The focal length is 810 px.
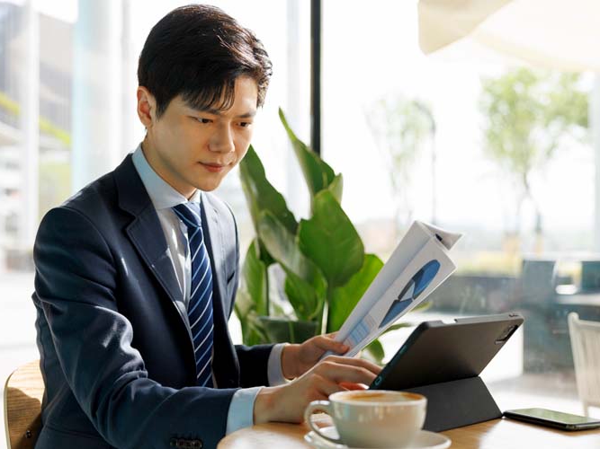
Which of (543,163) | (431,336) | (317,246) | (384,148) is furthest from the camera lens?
(384,148)

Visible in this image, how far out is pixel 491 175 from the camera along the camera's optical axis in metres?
3.35

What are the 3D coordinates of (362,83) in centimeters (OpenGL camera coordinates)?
(30, 67, -384)

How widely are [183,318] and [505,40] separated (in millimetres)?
1591

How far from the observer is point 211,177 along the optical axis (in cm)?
157

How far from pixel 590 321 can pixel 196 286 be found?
6.59 ft

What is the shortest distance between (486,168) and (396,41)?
79 cm

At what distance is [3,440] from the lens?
2961 millimetres

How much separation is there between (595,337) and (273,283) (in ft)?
4.57

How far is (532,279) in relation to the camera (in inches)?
128

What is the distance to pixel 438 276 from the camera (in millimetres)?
1174

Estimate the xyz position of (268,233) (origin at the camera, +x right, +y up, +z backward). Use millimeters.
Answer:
(-107, -32, -2733)

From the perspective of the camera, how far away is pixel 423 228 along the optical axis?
1211mm

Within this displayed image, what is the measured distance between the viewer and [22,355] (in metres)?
3.04

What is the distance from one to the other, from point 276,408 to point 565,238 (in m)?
2.25

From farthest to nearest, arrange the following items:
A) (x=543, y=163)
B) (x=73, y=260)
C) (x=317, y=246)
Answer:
(x=543, y=163), (x=317, y=246), (x=73, y=260)

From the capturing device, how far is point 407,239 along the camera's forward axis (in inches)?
48.2

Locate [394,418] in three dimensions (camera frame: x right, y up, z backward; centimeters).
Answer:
(10, -21, -87)

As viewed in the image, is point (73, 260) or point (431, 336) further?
point (73, 260)

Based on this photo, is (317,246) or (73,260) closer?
(73,260)

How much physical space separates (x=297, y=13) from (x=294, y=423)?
9.99 ft

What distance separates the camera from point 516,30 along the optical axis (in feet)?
8.47

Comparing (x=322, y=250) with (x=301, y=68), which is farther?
(x=301, y=68)
